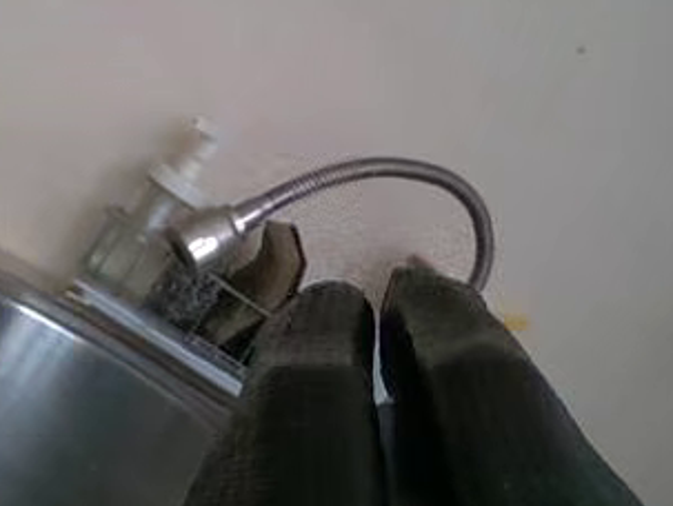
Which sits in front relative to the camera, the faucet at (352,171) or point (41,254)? faucet at (352,171)
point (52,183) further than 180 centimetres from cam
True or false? false
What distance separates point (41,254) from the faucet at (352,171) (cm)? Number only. 32.7
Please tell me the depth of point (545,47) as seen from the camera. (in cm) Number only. 82.1
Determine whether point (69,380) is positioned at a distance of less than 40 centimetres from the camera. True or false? false
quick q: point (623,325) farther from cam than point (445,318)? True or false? true
